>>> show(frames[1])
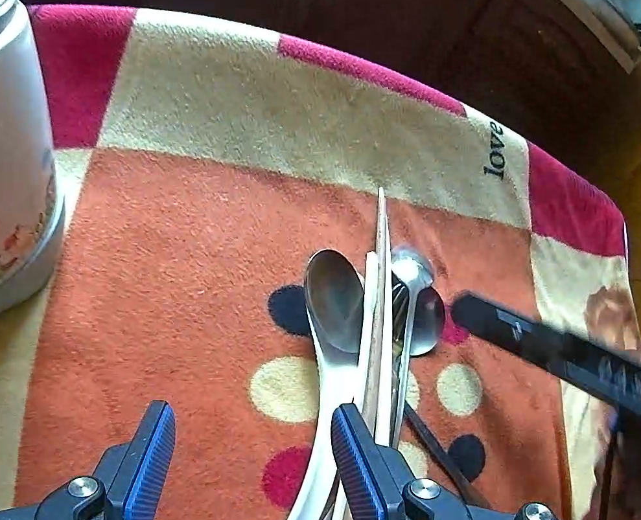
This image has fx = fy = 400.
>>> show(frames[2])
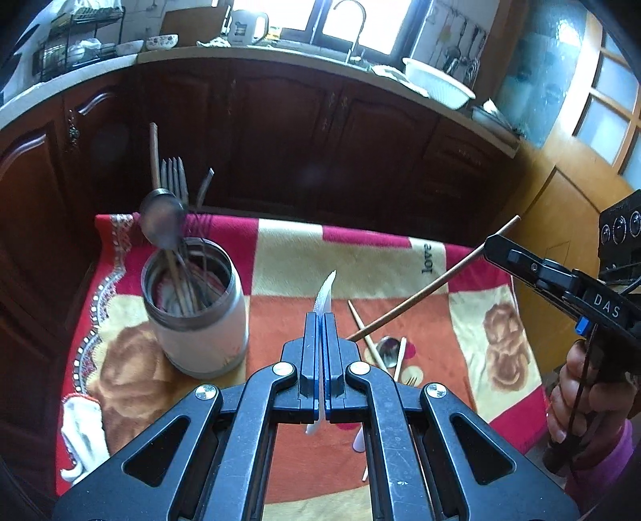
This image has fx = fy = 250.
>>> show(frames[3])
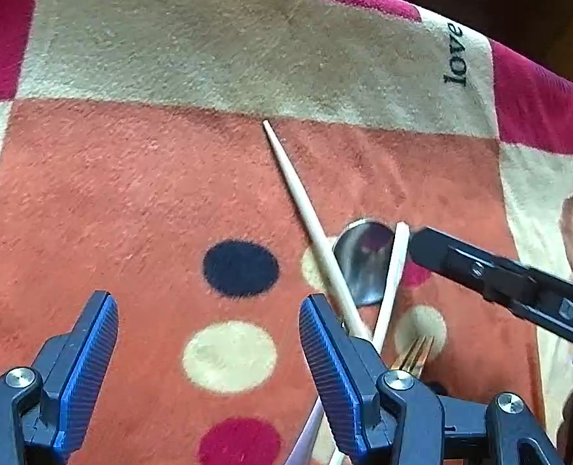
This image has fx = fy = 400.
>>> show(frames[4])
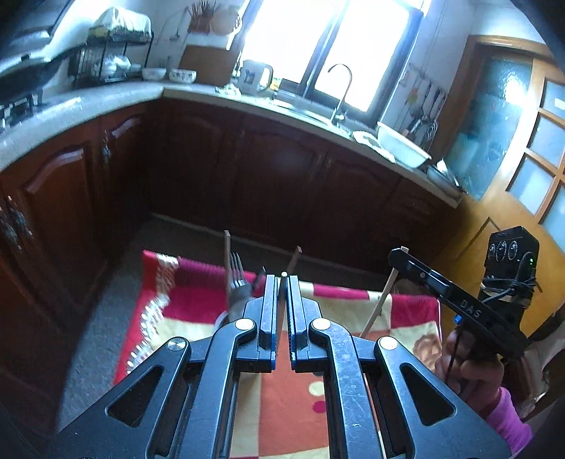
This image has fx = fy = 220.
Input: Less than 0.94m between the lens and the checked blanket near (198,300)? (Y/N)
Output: Y
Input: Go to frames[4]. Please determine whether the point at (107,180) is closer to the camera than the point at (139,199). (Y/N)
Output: Y
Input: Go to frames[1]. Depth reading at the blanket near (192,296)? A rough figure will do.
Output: Maybe 0.18m.
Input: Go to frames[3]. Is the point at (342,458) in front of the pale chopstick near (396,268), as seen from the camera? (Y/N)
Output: Y
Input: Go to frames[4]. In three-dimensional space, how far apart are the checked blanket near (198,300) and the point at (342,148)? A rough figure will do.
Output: About 0.84m.
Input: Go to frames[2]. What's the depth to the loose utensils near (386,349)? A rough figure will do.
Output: It's 0.31m away.
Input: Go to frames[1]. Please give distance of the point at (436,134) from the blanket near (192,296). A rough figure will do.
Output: They're about 0.22m apart.
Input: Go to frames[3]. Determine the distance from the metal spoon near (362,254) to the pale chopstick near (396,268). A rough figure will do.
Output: It comes to 0.02m.
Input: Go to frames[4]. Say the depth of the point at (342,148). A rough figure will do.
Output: 0.90m, roughly.
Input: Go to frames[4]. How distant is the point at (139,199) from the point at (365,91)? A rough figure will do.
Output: Somewhere around 1.60m.
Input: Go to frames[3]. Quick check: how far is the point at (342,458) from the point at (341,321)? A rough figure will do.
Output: roughly 0.07m
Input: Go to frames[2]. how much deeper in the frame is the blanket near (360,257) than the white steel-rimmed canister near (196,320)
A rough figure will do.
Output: 0.21m behind.
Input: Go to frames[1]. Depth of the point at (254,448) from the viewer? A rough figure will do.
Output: Depth: 0.15m.
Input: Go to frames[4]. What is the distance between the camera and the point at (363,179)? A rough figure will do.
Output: It's roughly 0.99m from the lens.
